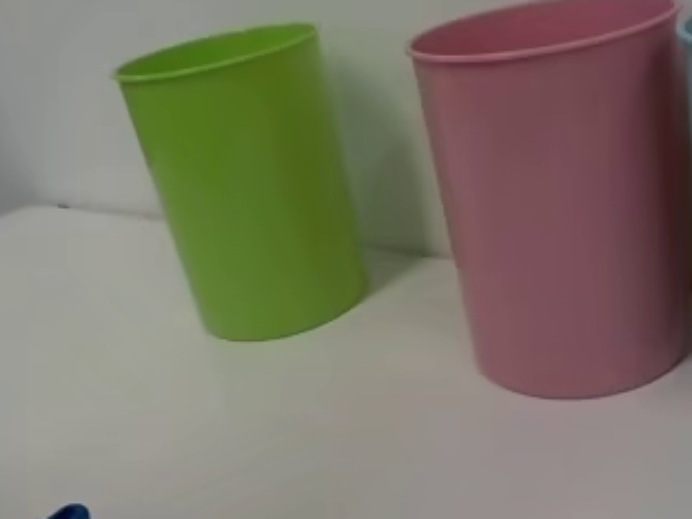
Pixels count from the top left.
distance from camera to the pink bin at (560, 167)? In meters, please.
Answer: 0.479
Check whether the lime green bin at (245, 163) measures more than 0.057 m from side to side.
Answer: Yes.
I'm about to grab the pink bin at (560, 167). How wide is it? In meters, please.
Answer: 0.139
If I'm looking through this camera, how far away is the lime green bin at (245, 163)? In meters, please.
Answer: 0.637
